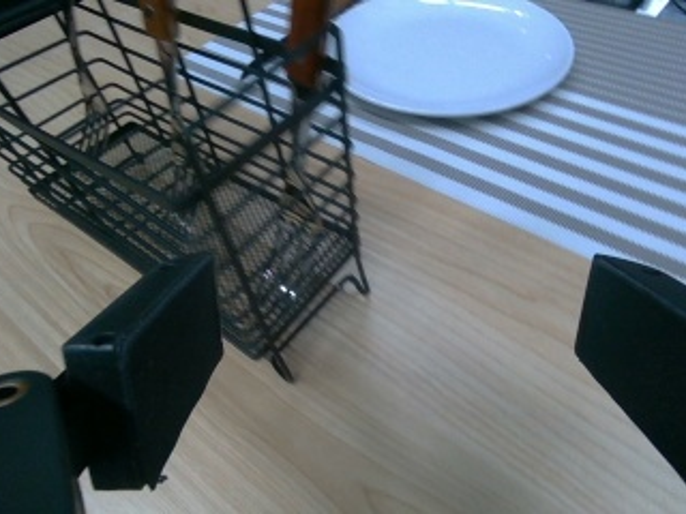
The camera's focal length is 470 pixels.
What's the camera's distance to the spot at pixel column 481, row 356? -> 23 centimetres
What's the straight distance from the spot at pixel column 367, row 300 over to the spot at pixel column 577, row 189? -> 16 centimetres
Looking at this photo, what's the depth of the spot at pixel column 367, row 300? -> 26 centimetres
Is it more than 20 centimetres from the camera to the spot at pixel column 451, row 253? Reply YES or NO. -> YES
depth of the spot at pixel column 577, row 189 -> 29 centimetres
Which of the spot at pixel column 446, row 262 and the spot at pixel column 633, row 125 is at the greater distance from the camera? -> the spot at pixel column 633, row 125
